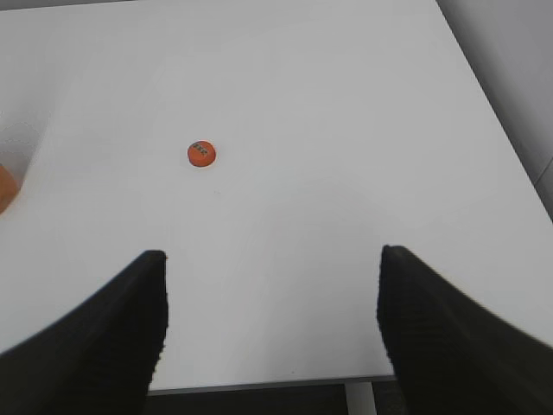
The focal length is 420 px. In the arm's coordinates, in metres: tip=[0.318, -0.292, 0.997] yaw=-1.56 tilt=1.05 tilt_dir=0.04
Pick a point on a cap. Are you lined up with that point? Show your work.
Cap: at (201, 155)
Where the gripper would land if lowered vertically: below the image
Error right in the image ~ -0.085 m
Error up in the image ~ 0.253 m
Image right, in the arm's axes = (cos(yaw), sin(yaw)) = (cos(-1.56), sin(-1.56)) = (0.011, -1.000)
Image up, in the arm's axes = (-sin(yaw), cos(yaw)) = (1.000, 0.011)
Move = error right * image right + error up * image up = -0.085 * (0.011, -1.000) + 0.253 * (1.000, 0.011) = (0.252, 0.088) m
New position = tip + move = (0.318, -0.292) + (0.252, 0.088) = (0.570, -0.204) m
Distance to move = sqrt(0.252**2 + 0.088**2) = 0.267 m
Lined up (within 0.02 m)? 0.267 >= 0.02, so no
